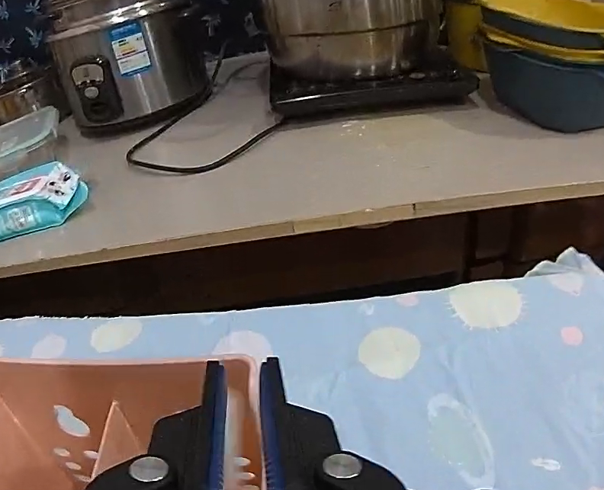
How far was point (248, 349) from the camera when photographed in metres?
0.345

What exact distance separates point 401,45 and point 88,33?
439 millimetres

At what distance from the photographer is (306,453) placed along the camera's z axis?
0.084 m

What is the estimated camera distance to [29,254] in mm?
462

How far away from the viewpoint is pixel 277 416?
0.093m

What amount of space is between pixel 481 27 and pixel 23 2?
90.2 centimetres

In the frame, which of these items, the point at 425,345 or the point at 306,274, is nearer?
the point at 425,345

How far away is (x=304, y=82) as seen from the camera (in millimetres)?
614

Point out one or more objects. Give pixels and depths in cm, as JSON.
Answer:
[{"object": "pink perforated utensil caddy", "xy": [54, 433], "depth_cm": 18.9}, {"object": "rice cooker", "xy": [123, 45], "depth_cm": 60.6}, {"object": "wipes pack", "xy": [24, 205], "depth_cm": 48.3}, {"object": "counter", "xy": [390, 182], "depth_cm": 47.0}]

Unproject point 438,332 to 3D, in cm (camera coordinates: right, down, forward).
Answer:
(10.2, 6.4, 33.7)

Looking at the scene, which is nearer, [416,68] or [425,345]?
[425,345]

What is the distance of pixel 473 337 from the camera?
1.081 feet

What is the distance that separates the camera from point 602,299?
341mm

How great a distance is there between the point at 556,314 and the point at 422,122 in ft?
1.065

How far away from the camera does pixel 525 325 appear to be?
12.99 inches

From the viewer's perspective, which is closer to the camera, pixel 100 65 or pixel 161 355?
pixel 161 355

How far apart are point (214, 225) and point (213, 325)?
0.377 ft

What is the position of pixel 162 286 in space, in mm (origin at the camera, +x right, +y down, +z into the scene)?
(-162, 48, 532)
